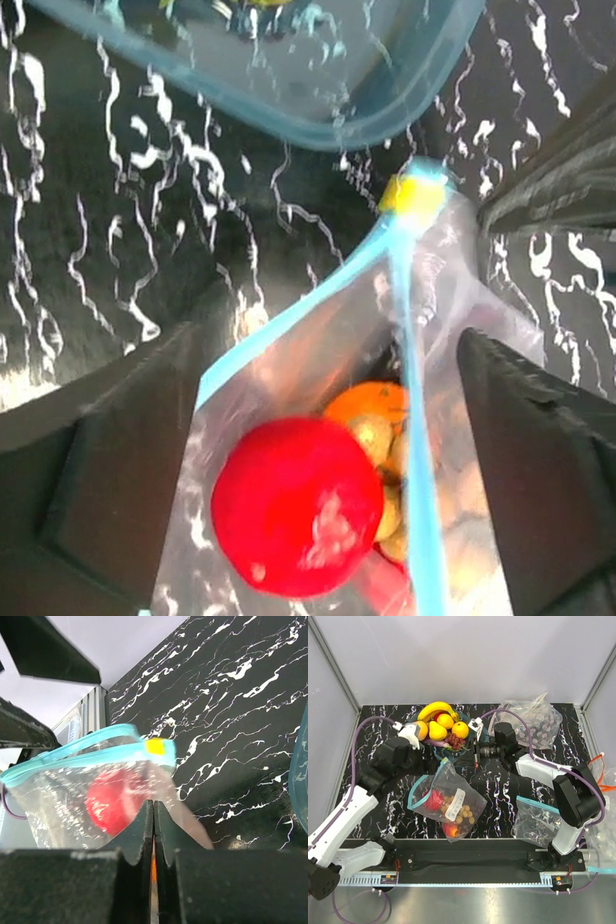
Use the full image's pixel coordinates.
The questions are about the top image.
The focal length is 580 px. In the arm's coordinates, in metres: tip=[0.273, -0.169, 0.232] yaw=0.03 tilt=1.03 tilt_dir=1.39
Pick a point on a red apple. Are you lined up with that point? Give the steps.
Red apple: pixel (299, 506)
Spot straight below the gripper: (218, 340)
Error right in the image ≈ 0.022 m
Error up in the image ≈ -0.071 m
Image right, in the arm's axes = (cos(yaw), sin(yaw)) = (cos(0.03), sin(0.03)) = (1.000, 0.030)
Image up, in the arm's axes = (-sin(yaw), cos(yaw)) = (-0.030, 1.000)
Move = error right × image right + error up × image up = 0.022 × (1.000, 0.030) + (-0.071) × (-0.030, 1.000) = (0.024, -0.070) m
Goal = tip + move = (0.273, -0.169) + (0.024, -0.070) = (0.297, -0.239) m
Length of the move = √(0.024² + (-0.070)²) = 0.074 m
Lined up (within 0.02 m)? 0.074 ≥ 0.02, so no
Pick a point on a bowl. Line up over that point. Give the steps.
Bowl: pixel (351, 86)
Spot straight below the gripper: (218, 340)
Error right in the image ≈ 0.084 m
Error up in the image ≈ 0.178 m
Image right, in the arm's axes = (cos(yaw), sin(yaw)) = (cos(0.03), sin(0.03)) = (1.000, 0.030)
Image up, in the arm's axes = (-sin(yaw), cos(yaw)) = (-0.030, 1.000)
Move = error right × image right + error up × image up = 0.084 × (1.000, 0.030) + 0.178 × (-0.030, 1.000) = (0.079, 0.181) m
Goal = tip + move = (0.273, -0.169) + (0.079, 0.181) = (0.352, 0.012) m
Length of the move = √(0.079² + 0.181²) = 0.197 m
Lined up already (within 0.02 m)? 0.197 ≥ 0.02, so no
